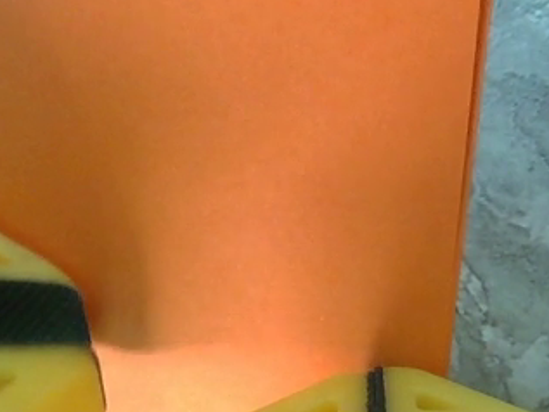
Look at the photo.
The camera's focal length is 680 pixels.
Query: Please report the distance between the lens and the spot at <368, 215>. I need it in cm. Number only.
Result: 8.8
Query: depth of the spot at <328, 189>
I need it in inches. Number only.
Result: 3.5
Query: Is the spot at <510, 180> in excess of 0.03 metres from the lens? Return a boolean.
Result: true
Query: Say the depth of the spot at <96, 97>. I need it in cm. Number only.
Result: 10.7
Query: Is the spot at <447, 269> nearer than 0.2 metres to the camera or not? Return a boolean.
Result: true
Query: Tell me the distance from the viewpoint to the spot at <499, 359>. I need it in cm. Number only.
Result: 8.5
